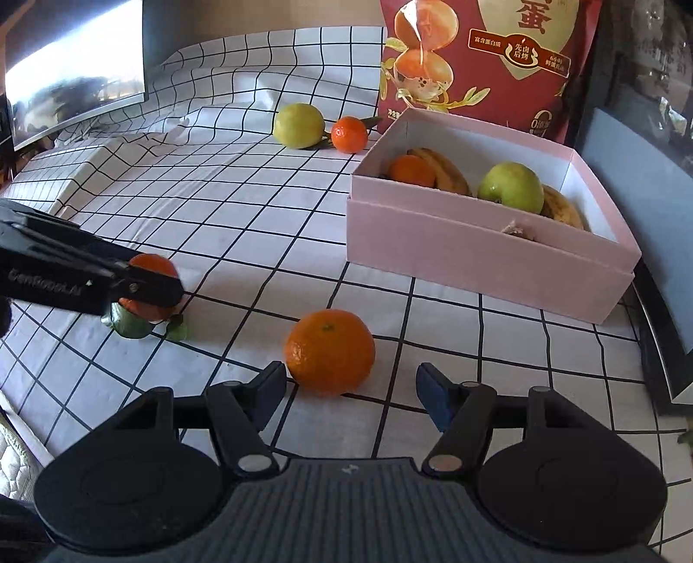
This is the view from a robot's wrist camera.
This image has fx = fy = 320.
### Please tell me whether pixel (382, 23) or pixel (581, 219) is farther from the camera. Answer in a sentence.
The more distant is pixel (382, 23).

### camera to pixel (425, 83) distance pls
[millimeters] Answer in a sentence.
Pixel (425, 83) sits about 316 mm away.

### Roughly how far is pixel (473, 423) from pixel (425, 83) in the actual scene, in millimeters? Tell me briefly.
approx 375 mm

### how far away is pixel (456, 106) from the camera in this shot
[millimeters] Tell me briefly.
313 mm from the camera.

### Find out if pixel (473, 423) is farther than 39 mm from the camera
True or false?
true

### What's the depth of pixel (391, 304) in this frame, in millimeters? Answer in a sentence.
It's 202 mm away.

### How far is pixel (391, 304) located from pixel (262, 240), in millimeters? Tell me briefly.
About 117 mm, straight-line.

